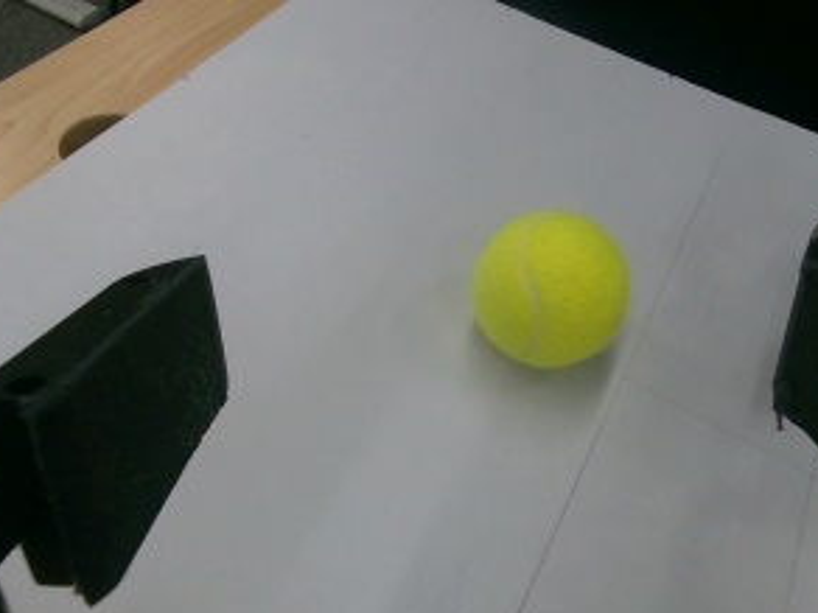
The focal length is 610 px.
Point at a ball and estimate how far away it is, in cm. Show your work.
Location: (550, 289)
Edges: (550, 211), (550, 368)
Size in pixels = 368 - 211 = 157 px
Real size: about 6.4 cm
Distance from the camera = focal length * real size / size in pixels = 610 * 6.4 / 157 = 24.9 cm
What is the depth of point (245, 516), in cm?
22.9
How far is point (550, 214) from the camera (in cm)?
25.1
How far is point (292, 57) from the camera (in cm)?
38.2
